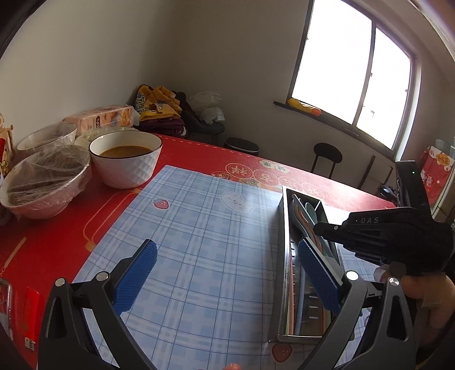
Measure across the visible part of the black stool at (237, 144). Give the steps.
Physical size ≈ 22.4 cm
Edge pixels: (225, 141), (258, 150)
Size in pixels = √((258 - 225)² + (150 - 141)²) = 34 px
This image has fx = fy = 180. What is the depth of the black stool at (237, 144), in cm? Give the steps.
Distance = focal length · physical size / size in pixels = 180 · 22.4 / 34 = 118.6 cm
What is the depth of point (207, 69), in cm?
100.1
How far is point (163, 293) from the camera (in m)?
0.156
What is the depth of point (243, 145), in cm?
110.1
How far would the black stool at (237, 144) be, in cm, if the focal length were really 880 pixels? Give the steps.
Distance = focal length · physical size / size in pixels = 880 · 22.4 / 34 = 579.8 cm
